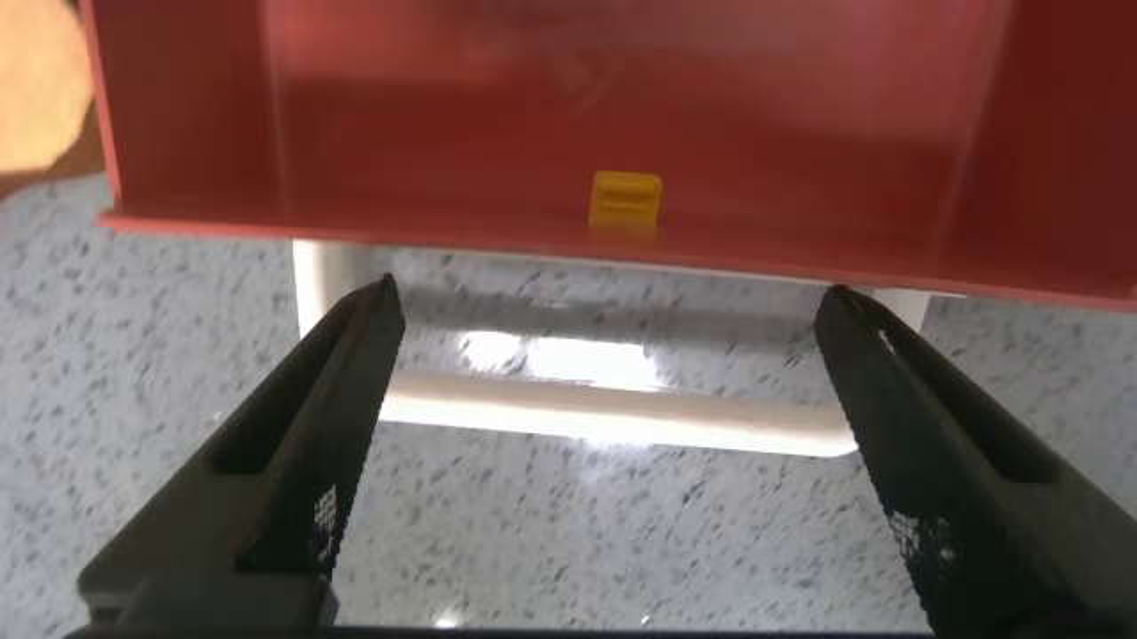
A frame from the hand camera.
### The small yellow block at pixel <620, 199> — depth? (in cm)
around 16.5 cm

